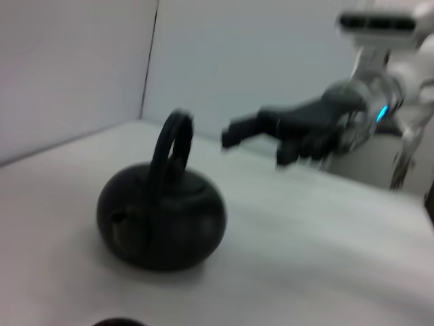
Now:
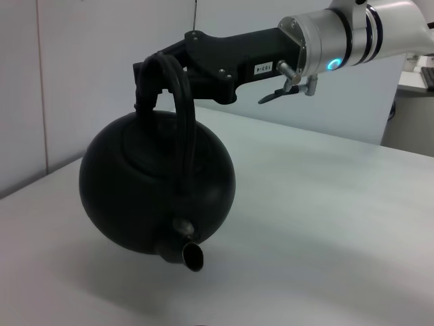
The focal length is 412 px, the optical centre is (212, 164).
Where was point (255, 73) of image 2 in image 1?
moved
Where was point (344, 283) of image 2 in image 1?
[266, 292]
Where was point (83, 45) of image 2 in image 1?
[35, 48]
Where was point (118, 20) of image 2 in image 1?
[74, 29]
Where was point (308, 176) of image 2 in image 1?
[248, 194]
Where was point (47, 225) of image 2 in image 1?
out of view
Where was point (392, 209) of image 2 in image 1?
[321, 229]
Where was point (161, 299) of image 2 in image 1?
[86, 297]
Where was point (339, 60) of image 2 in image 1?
moved
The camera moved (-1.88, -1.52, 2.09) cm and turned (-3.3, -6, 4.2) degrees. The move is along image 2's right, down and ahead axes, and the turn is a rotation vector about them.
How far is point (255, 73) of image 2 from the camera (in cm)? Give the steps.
Same point in image 1: it moved, so can't triangulate
Estimated depth ≈ 37.2 cm
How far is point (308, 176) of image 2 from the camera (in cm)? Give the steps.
Same point in image 1: (248, 194)
Lens distortion: small
With the camera's turn undone = (248, 194) rotated by (3.3, 6, -4.2) degrees = (293, 166)
Disparity in x = 293 − 308 = -15 px
Pixels from centre = 293 − 212 = 81 px
Depth = (focal length × move right − pixels from centre × move ahead) ÷ disparity = (412 × (-1.88) − 81 × 2.09) ÷ (-15) = (-774.56 − 169.29) ÷ (-15) = -943.85 ÷ (-15) = 62.9 cm
